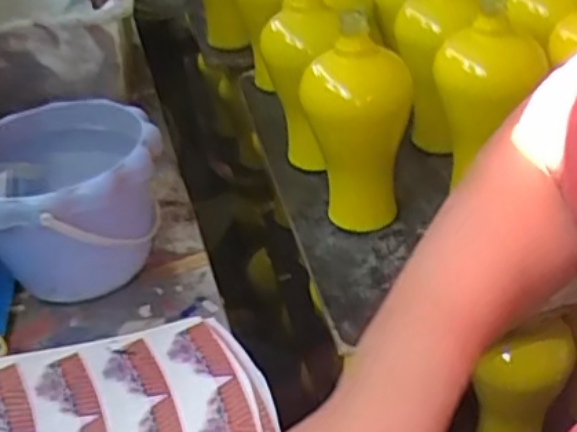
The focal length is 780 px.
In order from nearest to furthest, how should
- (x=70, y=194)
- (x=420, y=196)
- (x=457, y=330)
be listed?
1. (x=457, y=330)
2. (x=70, y=194)
3. (x=420, y=196)

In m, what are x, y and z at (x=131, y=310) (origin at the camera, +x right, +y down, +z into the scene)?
(-0.120, 0.072, 0.607)

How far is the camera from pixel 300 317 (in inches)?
45.29

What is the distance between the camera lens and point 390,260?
0.763 meters

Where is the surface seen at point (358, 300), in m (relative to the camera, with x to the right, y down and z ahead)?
(0.063, 0.076, 0.706)

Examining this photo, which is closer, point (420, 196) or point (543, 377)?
point (543, 377)

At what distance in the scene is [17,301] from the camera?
0.642 m

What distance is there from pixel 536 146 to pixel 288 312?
2.477ft

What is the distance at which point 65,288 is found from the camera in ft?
2.017

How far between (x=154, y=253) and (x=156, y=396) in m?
0.169

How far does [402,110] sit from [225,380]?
316 mm

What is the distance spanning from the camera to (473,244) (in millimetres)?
410

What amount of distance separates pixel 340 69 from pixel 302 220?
20.0 centimetres

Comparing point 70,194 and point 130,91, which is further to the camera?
point 130,91

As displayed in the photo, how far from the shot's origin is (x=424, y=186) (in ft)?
2.783

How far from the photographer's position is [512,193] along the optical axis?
1.410ft

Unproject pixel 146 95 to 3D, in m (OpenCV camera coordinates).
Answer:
(-0.177, -0.151, 0.987)

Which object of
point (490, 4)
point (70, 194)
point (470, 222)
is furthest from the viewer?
point (490, 4)

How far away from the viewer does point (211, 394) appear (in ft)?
1.726

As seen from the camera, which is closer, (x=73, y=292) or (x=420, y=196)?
(x=73, y=292)

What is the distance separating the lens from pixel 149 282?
25.15 inches

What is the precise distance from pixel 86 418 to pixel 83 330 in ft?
0.288

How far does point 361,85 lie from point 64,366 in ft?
1.131
